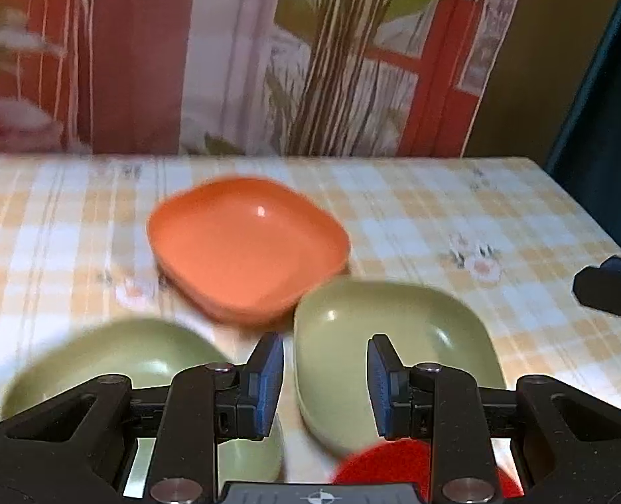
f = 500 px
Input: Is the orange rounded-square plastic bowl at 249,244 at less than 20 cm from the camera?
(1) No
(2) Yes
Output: (1)
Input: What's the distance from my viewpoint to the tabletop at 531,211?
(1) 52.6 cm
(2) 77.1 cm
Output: (1)
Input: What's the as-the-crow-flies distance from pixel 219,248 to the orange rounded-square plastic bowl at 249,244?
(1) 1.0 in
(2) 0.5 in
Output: (1)
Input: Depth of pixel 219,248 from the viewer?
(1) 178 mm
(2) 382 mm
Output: (2)
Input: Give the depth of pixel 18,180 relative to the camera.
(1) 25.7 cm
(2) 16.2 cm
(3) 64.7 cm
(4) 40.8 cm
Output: (4)
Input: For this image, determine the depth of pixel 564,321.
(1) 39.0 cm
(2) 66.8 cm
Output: (1)
